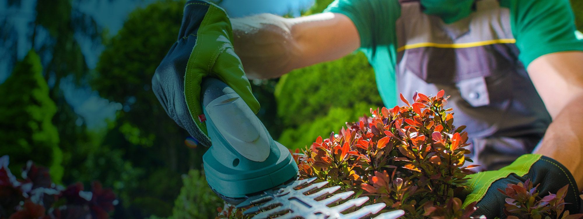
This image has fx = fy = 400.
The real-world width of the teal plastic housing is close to 8.7 cm.
